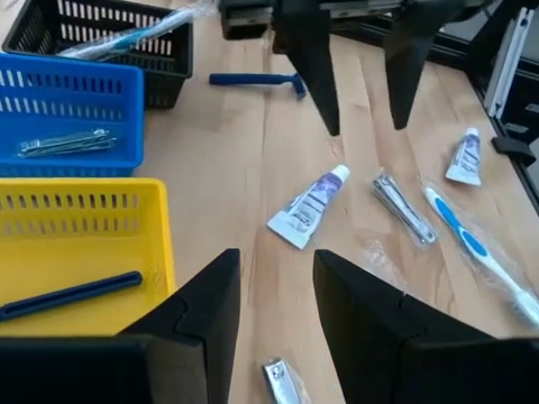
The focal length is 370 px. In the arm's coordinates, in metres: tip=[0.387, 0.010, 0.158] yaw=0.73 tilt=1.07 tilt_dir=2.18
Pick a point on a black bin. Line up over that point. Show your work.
Black bin: pixel (56, 24)
Going straight down, the gripper lands at: (205, 396)
Offset right in the picture ~ -0.187 m
Offset up in the picture ~ 0.327 m
Picture right, in the arm's axes = (cos(yaw), sin(yaw)) = (cos(0.73), sin(0.73)) = (0.745, 0.667)
Picture up, in the arm's axes = (-sin(yaw), cos(yaw)) = (-0.667, 0.745)
Move = offset right * picture right + offset up * picture up = -0.187 * (0.745, 0.667) + 0.327 * (-0.667, 0.745) = (-0.357, 0.119) m
Goal = tip + move = (0.387, 0.010) + (-0.357, 0.119) = (0.030, 0.129) m
Distance to move = sqrt((-0.357)**2 + 0.119**2) = 0.376 m
Already lined up (within 0.02 m)? 0.376 >= 0.02, so no
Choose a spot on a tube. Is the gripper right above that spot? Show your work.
Tube: pixel (293, 223)
Going straight down, the gripper lands at: (205, 396)
Offset right in the picture ~ 0.065 m
Offset up in the picture ~ 0.137 m
Picture right, in the arm's axes = (cos(yaw), sin(yaw)) = (cos(0.73), sin(0.73)) = (0.745, 0.667)
Picture up, in the arm's axes = (-sin(yaw), cos(yaw)) = (-0.667, 0.745)
Move = offset right * picture right + offset up * picture up = 0.065 * (0.745, 0.667) + 0.137 * (-0.667, 0.745) = (-0.043, 0.145) m
Goal = tip + move = (0.387, 0.010) + (-0.043, 0.145) = (0.344, 0.155) m
Distance to move = sqrt((-0.043)**2 + 0.145**2) = 0.151 m
Lined up (within 0.02 m)? 0.151 >= 0.02, so no
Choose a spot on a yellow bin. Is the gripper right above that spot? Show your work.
Yellow bin: pixel (16, 239)
Going straight down, the gripper lands at: (205, 396)
Offset right in the picture ~ -0.144 m
Offset up in the picture ~ 0.090 m
Picture right, in the arm's axes = (cos(yaw), sin(yaw)) = (cos(0.73), sin(0.73)) = (0.745, 0.667)
Picture up, in the arm's axes = (-sin(yaw), cos(yaw)) = (-0.667, 0.745)
Move = offset right * picture right + offset up * picture up = -0.144 * (0.745, 0.667) + 0.090 * (-0.667, 0.745) = (-0.167, -0.029) m
Goal = tip + move = (0.387, 0.010) + (-0.167, -0.029) = (0.220, -0.019) m
Distance to move = sqrt((-0.167)**2 + (-0.029)**2) = 0.169 m
Lined up (within 0.02 m)? 0.169 >= 0.02, so no
